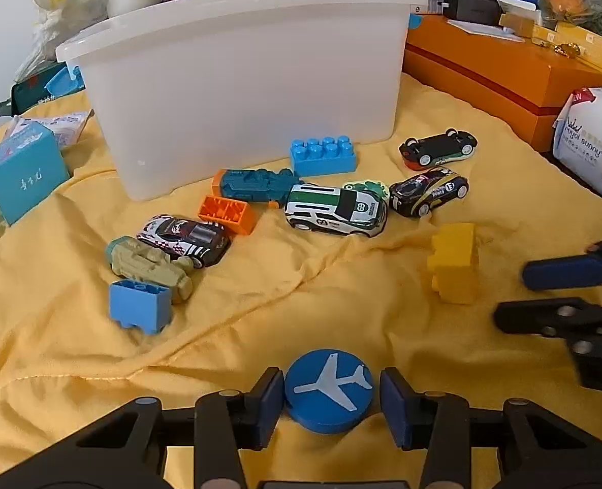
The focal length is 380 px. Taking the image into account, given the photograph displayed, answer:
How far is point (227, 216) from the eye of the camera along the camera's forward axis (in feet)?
0.753

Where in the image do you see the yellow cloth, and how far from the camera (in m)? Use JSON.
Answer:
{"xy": [53, 347], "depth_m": 0.174}

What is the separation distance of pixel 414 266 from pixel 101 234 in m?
0.211

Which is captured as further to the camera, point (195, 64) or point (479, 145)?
point (479, 145)

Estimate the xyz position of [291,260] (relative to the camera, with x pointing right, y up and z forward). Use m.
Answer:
(-0.005, -0.009, 0.213)

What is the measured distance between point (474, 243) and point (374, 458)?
110mm

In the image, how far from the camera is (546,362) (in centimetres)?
14.8

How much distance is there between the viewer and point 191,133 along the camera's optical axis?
0.842ft

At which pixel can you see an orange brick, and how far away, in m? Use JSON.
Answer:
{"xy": [225, 214], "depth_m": 0.230}

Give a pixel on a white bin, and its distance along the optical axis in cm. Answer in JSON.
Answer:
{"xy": [241, 82], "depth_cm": 24.4}

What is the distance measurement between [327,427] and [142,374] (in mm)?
92

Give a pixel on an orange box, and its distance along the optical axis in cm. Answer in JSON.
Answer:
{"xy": [500, 77], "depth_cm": 32.7}

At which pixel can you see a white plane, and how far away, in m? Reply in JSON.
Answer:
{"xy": [329, 390], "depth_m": 0.145}

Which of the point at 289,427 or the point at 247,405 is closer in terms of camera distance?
the point at 247,405

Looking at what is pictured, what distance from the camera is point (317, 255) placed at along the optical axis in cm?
21.0

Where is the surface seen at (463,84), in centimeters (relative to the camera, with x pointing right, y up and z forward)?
(18.1, 19.0, 38.1)

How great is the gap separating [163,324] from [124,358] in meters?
0.027

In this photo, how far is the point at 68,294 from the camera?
198mm

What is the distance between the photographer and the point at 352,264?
0.206m

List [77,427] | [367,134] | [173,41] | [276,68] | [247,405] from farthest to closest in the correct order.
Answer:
1. [367,134]
2. [276,68]
3. [173,41]
4. [77,427]
5. [247,405]

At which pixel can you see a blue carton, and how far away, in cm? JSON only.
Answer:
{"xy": [22, 173], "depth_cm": 27.3}

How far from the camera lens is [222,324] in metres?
0.183

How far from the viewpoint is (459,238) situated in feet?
0.569
